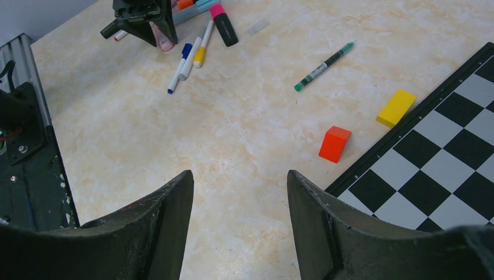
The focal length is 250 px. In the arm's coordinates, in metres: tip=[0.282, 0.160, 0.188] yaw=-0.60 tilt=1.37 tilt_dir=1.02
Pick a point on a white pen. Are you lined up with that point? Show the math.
White pen: pixel (186, 70)
Spot straight below the gripper: (274, 227)
Error right in the image: about -0.139 m
Error up in the image: about 0.263 m
Image right, in the arm's axes = (cos(yaw), sin(yaw)) = (cos(-0.60), sin(-0.60)) = (0.825, -0.565)
Image up, in the arm's axes = (-sin(yaw), cos(yaw)) = (0.565, 0.825)
Move = error right * image right + error up * image up = -0.139 * (0.825, -0.565) + 0.263 * (0.565, 0.825) = (0.034, 0.296) m
New position = tip + move = (0.282, 0.160) + (0.034, 0.296) = (0.316, 0.456) m
Distance to move = sqrt(0.034^2 + 0.296^2) = 0.298 m
Lined up (within 0.02 m)? 0.298 >= 0.02, so no
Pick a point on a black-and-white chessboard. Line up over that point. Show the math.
Black-and-white chessboard: pixel (417, 183)
Spot straight below the gripper: (274, 227)
Error right in the image: about 0.158 m
Error up in the image: about 0.035 m
Image right, in the arm's axes = (cos(yaw), sin(yaw)) = (cos(-0.60), sin(-0.60)) = (0.825, -0.565)
Image up, in the arm's axes = (-sin(yaw), cos(yaw)) = (0.565, 0.825)
Move = error right * image right + error up * image up = 0.158 * (0.825, -0.565) + 0.035 * (0.565, 0.825) = (0.150, -0.060) m
New position = tip + move = (0.282, 0.160) + (0.150, -0.060) = (0.432, 0.100) m
Distance to move = sqrt(0.150^2 + (-0.060)^2) = 0.162 m
Lined up before moving (within 0.02 m)? 0.162 >= 0.02, so no
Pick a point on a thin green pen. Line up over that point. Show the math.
Thin green pen: pixel (318, 71)
Spot straight below the gripper: (274, 227)
Error right in the image: about 0.078 m
Error up in the image: about 0.217 m
Image right, in the arm's axes = (cos(yaw), sin(yaw)) = (cos(-0.60), sin(-0.60)) = (0.825, -0.565)
Image up, in the arm's axes = (-sin(yaw), cos(yaw)) = (0.565, 0.825)
Move = error right * image right + error up * image up = 0.078 * (0.825, -0.565) + 0.217 * (0.565, 0.825) = (0.187, 0.135) m
New position = tip + move = (0.282, 0.160) + (0.187, 0.135) = (0.469, 0.295) m
Distance to move = sqrt(0.187^2 + 0.135^2) = 0.231 m
Lined up before moving (within 0.02 m)? 0.231 >= 0.02, so no
